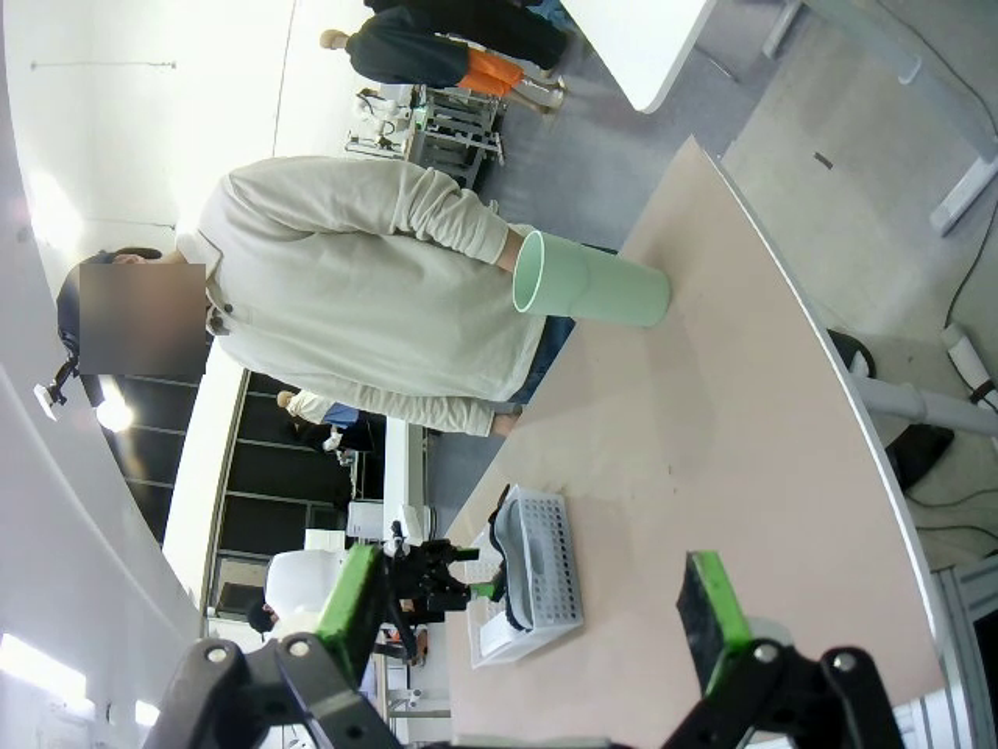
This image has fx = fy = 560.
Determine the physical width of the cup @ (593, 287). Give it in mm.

72 mm.

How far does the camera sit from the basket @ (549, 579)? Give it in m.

0.700 m.

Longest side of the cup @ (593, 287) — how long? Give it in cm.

17.2 cm.

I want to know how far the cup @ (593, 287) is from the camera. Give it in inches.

22.1 in.

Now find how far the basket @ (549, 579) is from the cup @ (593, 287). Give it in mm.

377 mm.

